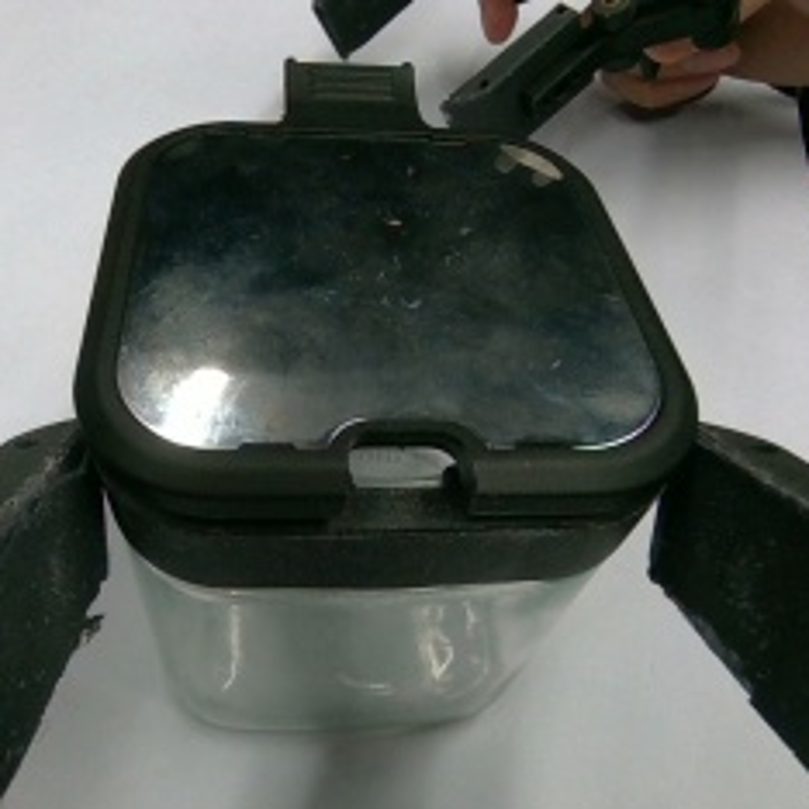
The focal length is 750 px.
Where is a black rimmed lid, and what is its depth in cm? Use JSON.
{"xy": [368, 285], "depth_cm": 8.3}
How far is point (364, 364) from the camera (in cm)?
7.6
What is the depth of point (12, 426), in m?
0.192
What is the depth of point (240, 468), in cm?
6.8
